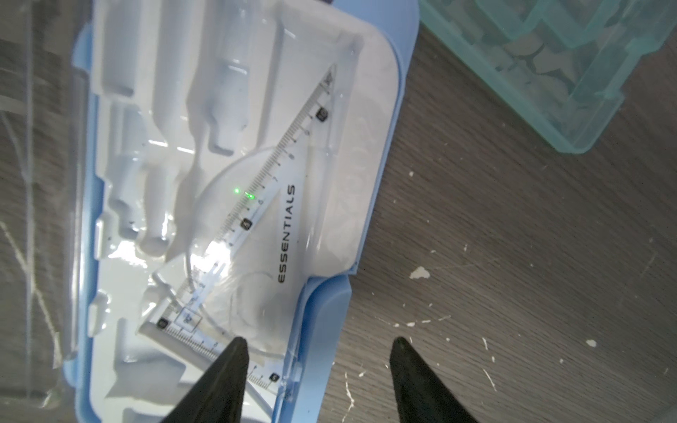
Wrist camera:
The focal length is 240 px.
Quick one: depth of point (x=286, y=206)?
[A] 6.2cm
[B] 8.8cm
B
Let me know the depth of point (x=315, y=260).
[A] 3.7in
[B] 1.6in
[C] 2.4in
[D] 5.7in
A
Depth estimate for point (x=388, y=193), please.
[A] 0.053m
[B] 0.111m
B
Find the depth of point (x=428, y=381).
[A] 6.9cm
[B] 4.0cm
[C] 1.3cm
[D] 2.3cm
A
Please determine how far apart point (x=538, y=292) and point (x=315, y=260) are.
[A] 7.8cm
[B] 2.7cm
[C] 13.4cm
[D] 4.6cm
C
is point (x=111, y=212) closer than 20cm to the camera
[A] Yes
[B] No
A
